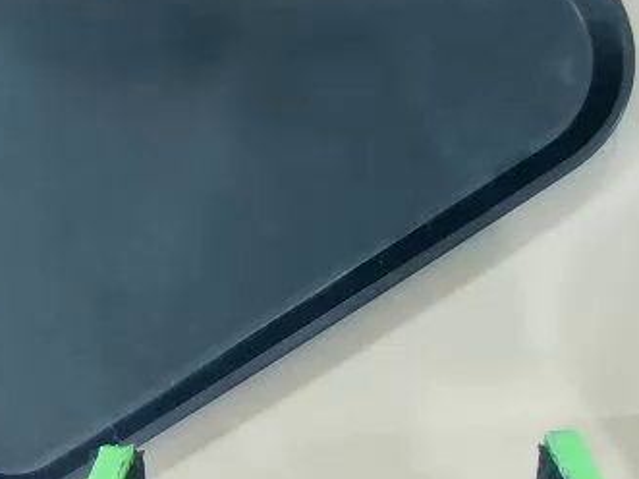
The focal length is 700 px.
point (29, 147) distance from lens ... 27.9 centimetres
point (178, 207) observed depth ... 26.5 centimetres
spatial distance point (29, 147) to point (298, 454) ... 16.8 centimetres
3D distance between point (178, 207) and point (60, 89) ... 7.8 centimetres
